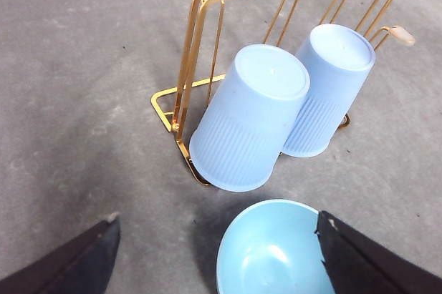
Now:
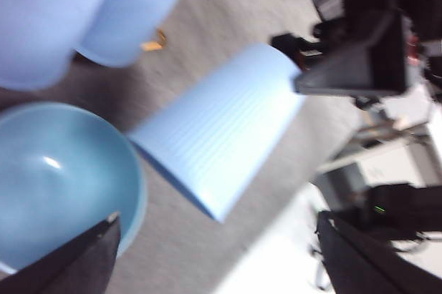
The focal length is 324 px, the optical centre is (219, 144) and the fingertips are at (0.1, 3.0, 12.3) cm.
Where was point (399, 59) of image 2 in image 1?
out of view
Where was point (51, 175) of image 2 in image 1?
[275, 263]
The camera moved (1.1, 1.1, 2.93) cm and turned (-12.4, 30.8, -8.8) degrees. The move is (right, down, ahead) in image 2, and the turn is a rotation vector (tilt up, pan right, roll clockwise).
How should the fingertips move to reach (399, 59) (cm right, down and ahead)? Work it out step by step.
Match in image 1: out of view, so can't triangulate
Depth: about 21.5 cm
Right of the camera = (x - centre x) * depth / focal length = (399 - 219) * 21.5 / 324 = 11.9 cm
Down from the camera = (y - centre y) * depth / focal length = (59 - 144) * 21.5 / 324 = -5.6 cm
Offset = (right, down, depth) - fingertips = (11.9, -5.6, 21.5) - (0.1, 3.0, 12.3) = (11.8, -8.6, 9.2) cm
Would closing now pinch that exact spot? no
